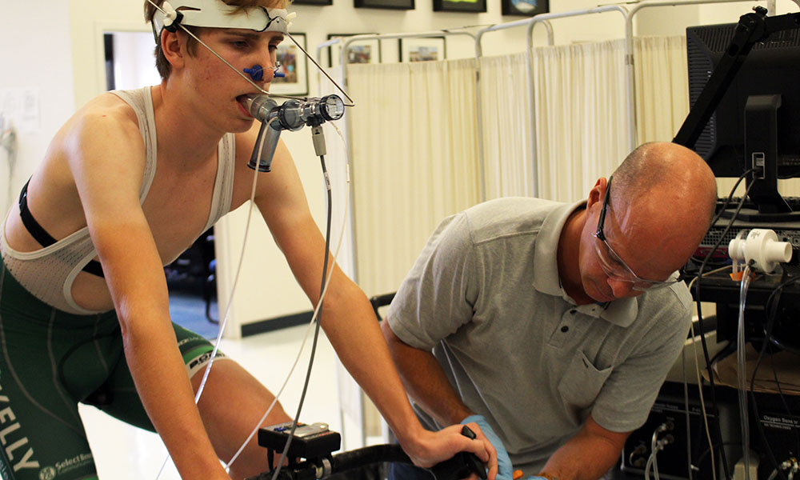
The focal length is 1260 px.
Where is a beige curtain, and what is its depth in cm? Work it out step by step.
Pixel: (408, 160)
Opposite edges: (381, 293), (427, 62)
Size in pixels = √((427 - 381)² + (293 - 62)²) = 236 px
Physical size ≈ 65.2 cm
Distance from the camera = focal length · physical size / size in pixels = 1260 · 65.2 / 236 = 348.1 cm
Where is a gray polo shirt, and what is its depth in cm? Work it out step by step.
Pixel: (534, 330)
Opposite edges: (418, 258), (651, 404)
Size in pixels = √((651 - 418)² + (404 - 258)²) = 275 px
Physical size ≈ 45.6 cm
Distance from the camera = focal length · physical size / size in pixels = 1260 · 45.6 / 275 = 208.9 cm
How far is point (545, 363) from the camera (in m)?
2.10
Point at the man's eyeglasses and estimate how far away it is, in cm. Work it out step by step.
Pixel: (614, 259)
Opposite edges: (598, 221), (642, 290)
Size in pixels = √((642 - 598)² + (290 - 221)²) = 82 px
Physical size ≈ 12.3 cm
Distance from the camera = focal length · physical size / size in pixels = 1260 · 12.3 / 82 = 189.0 cm
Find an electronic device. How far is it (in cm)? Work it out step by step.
Pixel: (301, 439)
Opposite edges: (258, 436), (341, 442)
Size in pixels = √((341 - 258)² + (442 - 436)²) = 83 px
Physical size ≈ 11.3 cm
Distance from the camera = focal length · physical size / size in pixels = 1260 · 11.3 / 83 = 171.5 cm
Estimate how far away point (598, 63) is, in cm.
317.3
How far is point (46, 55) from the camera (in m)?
4.65
